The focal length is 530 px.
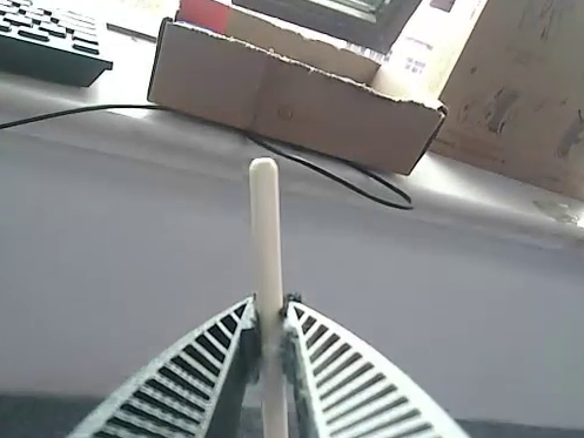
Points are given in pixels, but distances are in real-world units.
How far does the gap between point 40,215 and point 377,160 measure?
0.23 metres

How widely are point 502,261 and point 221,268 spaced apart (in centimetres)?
25.2

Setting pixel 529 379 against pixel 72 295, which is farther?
pixel 529 379

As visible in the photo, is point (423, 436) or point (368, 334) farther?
point (368, 334)

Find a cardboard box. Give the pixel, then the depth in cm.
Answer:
(292, 98), 33.3 cm

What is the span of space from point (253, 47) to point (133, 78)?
0.334ft

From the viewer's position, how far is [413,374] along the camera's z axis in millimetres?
534

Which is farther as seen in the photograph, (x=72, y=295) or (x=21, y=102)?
(x=72, y=295)

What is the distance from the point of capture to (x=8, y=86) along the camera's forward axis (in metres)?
0.29

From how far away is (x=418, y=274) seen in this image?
469mm

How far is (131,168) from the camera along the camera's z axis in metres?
0.36

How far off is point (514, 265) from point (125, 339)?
0.35 meters

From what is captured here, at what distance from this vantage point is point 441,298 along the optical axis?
1.608ft

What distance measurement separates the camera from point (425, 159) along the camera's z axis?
451 mm

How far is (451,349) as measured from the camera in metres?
0.53

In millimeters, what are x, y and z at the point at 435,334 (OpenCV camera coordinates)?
(138, 111, 512)

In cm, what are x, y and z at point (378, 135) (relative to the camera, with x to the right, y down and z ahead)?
(5.7, -5.5, 35.1)

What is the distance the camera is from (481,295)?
0.50 meters
